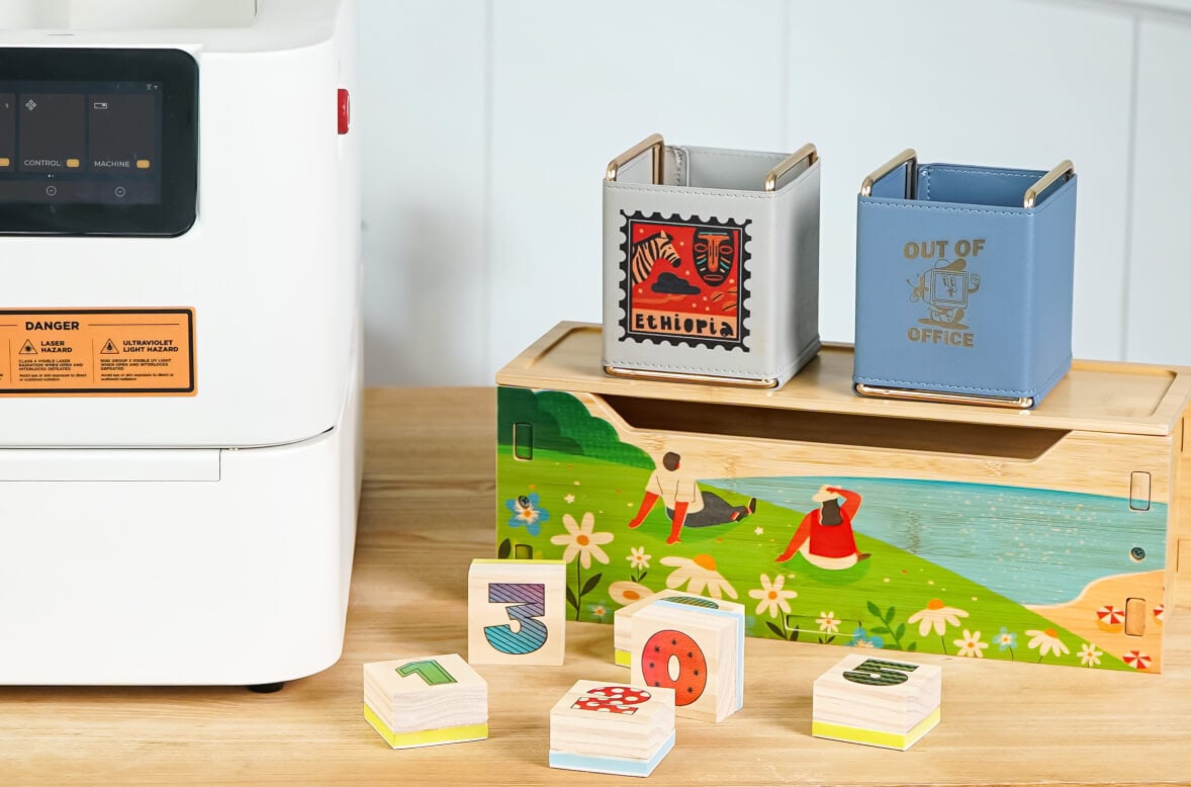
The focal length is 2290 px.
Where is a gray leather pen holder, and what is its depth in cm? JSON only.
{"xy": [711, 264], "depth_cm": 103.7}
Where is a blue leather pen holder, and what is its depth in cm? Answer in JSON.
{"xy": [965, 281], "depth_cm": 100.7}
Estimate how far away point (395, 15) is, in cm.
140.1
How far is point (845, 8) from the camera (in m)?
1.42
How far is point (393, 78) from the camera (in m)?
1.41
